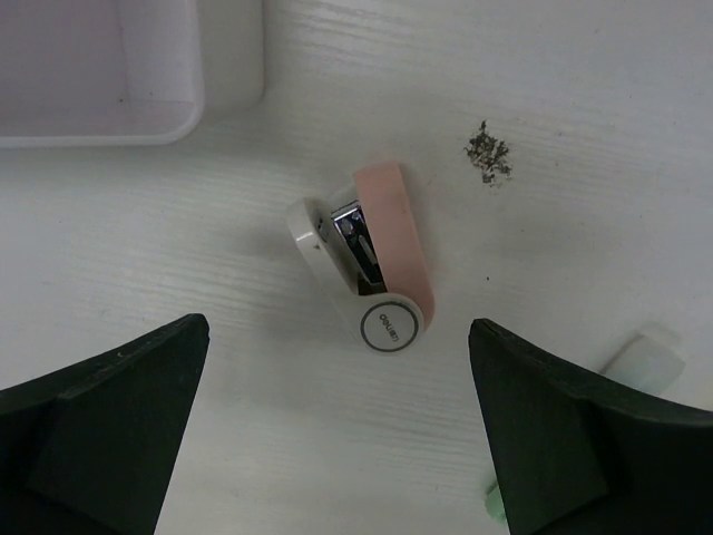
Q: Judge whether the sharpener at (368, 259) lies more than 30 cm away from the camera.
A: no
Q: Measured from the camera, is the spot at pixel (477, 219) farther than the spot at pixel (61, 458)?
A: yes
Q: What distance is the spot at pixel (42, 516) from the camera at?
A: 7.4 cm
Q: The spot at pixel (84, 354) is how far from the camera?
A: 19.4 cm
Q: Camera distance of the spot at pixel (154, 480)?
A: 11.2 cm
